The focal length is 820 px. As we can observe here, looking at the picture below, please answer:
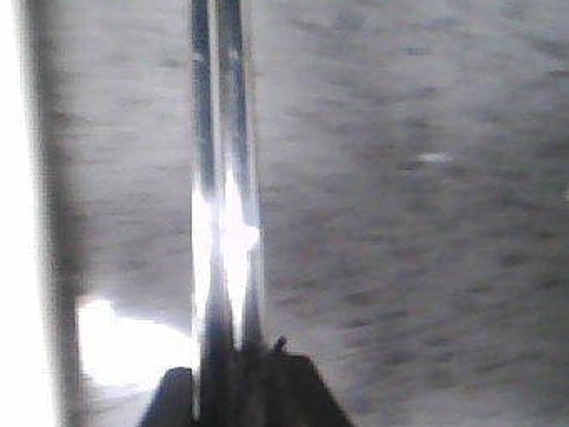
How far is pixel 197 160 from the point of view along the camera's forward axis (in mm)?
168

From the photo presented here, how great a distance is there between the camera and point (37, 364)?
0.172 m

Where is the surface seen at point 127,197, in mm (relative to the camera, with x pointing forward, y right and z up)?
(170, -33, 3)

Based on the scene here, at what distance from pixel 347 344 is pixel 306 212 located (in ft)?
0.094

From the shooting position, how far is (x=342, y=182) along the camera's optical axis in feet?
0.549

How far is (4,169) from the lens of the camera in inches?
6.60

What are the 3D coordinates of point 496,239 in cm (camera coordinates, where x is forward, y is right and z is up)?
(16.7, 4.2, -0.5)

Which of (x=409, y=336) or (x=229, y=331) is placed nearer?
(x=229, y=331)

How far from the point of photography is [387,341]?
0.560 feet

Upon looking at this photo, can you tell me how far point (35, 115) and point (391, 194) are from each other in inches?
2.96

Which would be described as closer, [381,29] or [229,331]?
[229,331]

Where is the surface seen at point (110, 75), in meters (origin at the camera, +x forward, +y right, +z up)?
(0.167, -0.036, 0.028)

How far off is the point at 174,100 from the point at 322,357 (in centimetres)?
6.1

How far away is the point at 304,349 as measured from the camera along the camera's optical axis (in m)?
0.172

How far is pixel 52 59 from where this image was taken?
167mm

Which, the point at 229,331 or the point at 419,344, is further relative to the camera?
the point at 419,344

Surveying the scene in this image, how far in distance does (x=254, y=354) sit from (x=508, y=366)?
7.4cm

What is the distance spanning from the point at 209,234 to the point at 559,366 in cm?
7.4

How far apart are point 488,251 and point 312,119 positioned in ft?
0.143

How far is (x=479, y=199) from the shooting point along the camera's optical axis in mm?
166

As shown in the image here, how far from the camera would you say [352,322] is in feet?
0.560
